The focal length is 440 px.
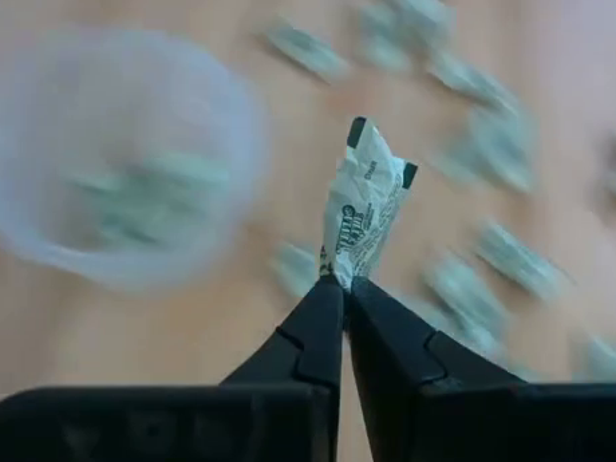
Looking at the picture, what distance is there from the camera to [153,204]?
220 millimetres

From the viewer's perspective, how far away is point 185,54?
184 mm

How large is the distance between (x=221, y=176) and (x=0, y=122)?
0.346 ft

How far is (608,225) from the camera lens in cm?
28.5

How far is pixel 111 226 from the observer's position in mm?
209

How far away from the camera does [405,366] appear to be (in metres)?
0.06

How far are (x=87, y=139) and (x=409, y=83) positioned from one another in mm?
212

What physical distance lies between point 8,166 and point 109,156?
5.4cm

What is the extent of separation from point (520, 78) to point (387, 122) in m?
0.12

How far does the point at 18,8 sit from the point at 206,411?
0.34 metres

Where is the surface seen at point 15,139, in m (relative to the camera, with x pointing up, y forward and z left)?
(0.036, 0.173, 0.117)

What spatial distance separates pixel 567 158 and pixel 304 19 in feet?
0.70

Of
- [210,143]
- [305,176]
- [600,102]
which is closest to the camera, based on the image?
[210,143]

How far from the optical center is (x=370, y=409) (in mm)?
85

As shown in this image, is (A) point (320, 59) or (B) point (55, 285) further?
(A) point (320, 59)

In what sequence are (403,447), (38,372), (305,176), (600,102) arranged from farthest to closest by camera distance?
1. (600,102)
2. (305,176)
3. (38,372)
4. (403,447)

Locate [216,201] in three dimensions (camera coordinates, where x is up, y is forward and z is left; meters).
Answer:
(0.016, 0.242, 0.051)

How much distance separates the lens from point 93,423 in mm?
36

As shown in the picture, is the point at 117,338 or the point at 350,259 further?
the point at 117,338

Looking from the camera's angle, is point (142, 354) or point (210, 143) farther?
point (210, 143)

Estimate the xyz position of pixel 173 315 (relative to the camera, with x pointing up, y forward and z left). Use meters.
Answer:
(-0.042, 0.220, 0.068)

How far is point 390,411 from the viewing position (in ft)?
0.23

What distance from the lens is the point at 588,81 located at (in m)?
0.34
